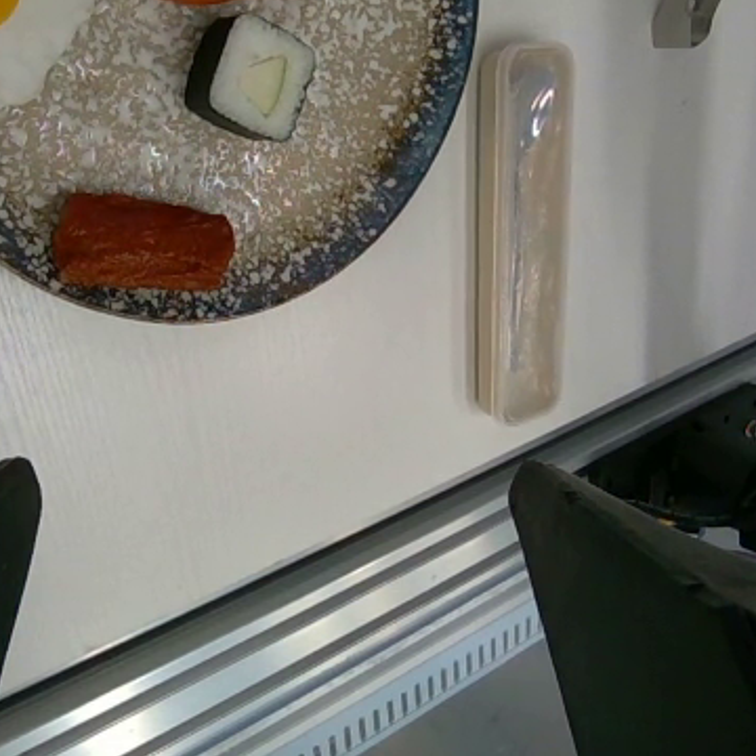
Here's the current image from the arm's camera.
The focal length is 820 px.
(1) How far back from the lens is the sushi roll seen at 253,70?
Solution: 32cm
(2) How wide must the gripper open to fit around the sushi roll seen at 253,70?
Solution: 5cm
